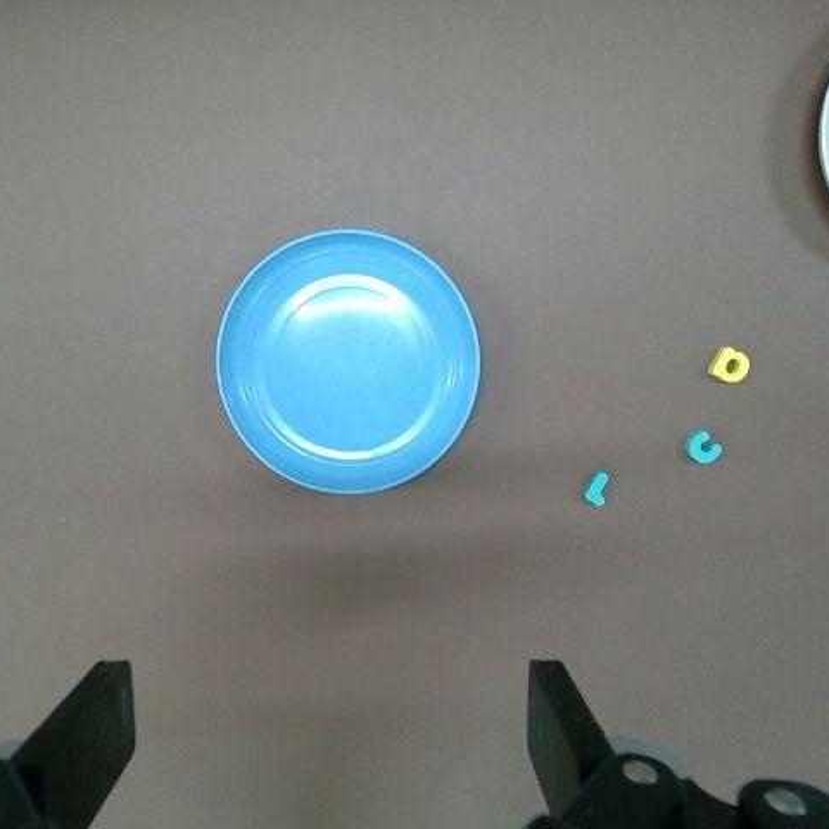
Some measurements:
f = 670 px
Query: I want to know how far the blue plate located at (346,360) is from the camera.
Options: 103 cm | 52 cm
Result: 52 cm
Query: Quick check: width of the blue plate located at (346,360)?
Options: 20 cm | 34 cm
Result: 20 cm
